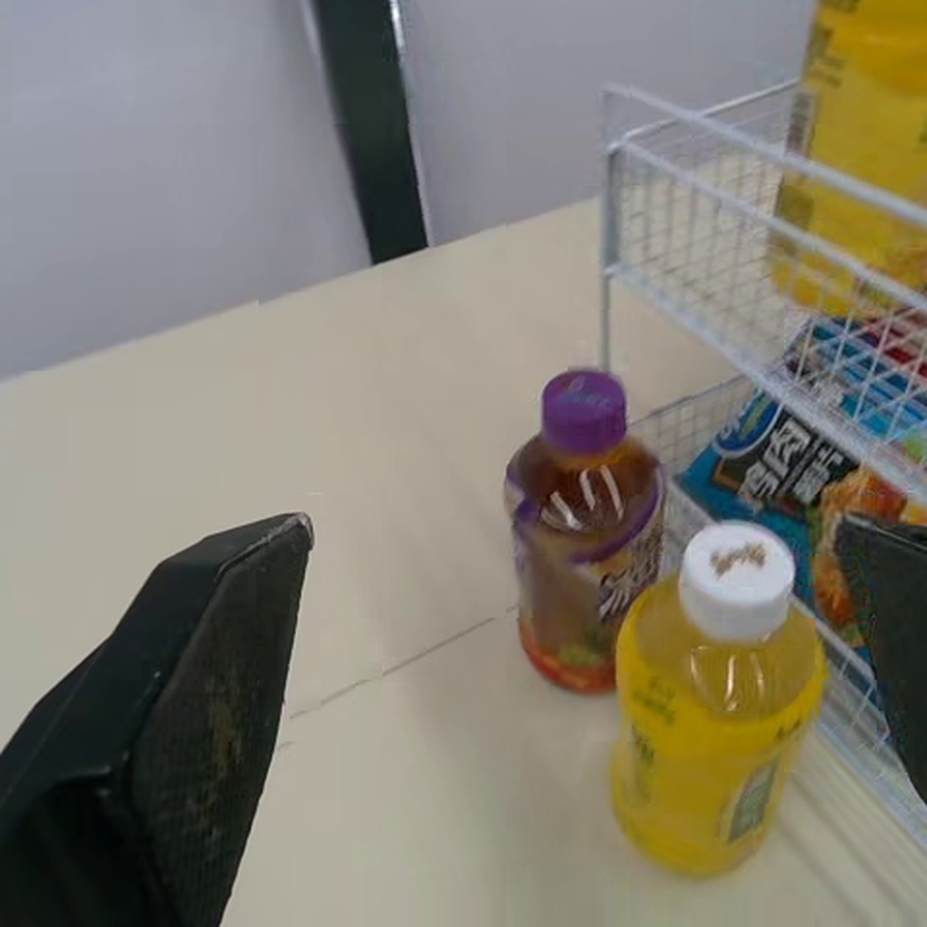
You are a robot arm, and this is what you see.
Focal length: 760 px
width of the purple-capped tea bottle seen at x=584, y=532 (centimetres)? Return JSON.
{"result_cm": 5.8}
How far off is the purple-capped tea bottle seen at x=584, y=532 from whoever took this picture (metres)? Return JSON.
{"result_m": 0.277}
